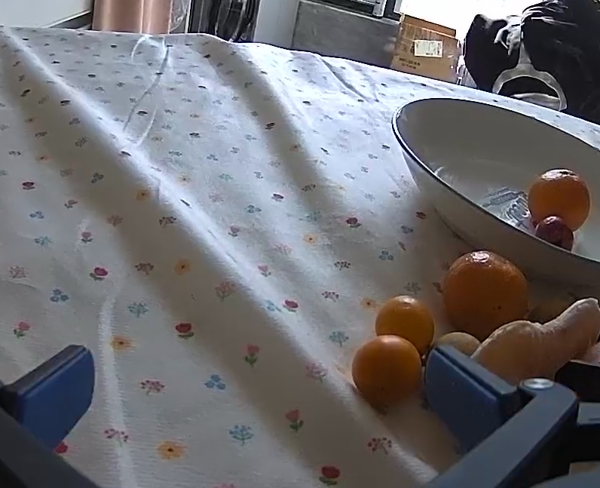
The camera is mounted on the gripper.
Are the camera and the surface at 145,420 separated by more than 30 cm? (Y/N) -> N
